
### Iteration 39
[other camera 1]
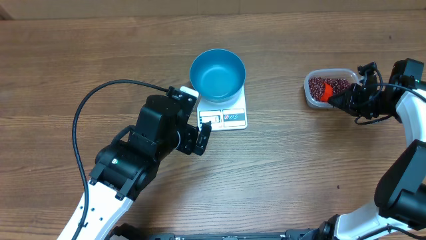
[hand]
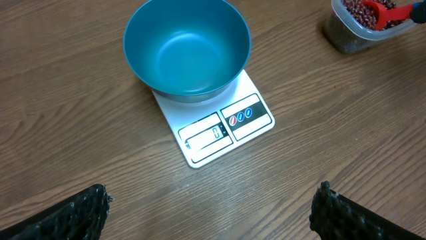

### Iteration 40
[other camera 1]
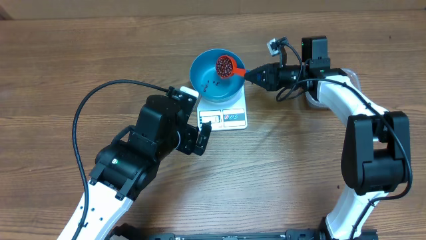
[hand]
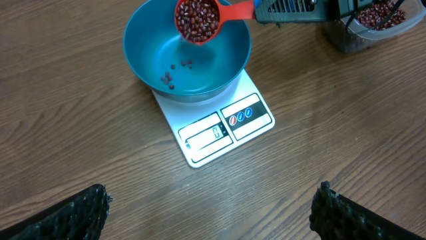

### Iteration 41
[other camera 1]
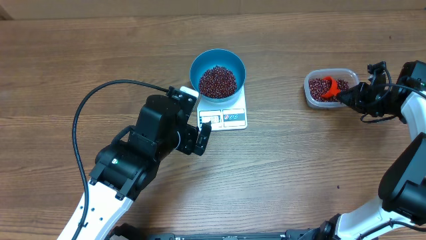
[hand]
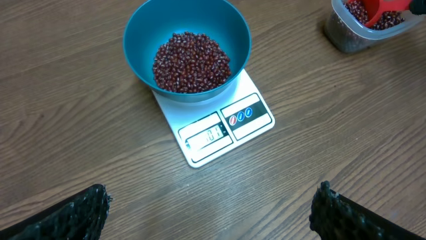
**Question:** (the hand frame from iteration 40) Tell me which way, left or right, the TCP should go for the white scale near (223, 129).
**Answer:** Right.

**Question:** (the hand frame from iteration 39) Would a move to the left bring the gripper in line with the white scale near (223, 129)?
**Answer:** No.

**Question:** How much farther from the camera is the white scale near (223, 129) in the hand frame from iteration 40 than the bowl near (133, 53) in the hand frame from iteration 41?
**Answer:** 4.4 centimeters.

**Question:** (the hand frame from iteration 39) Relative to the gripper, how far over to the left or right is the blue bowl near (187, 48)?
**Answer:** Left: 4.2 centimeters.

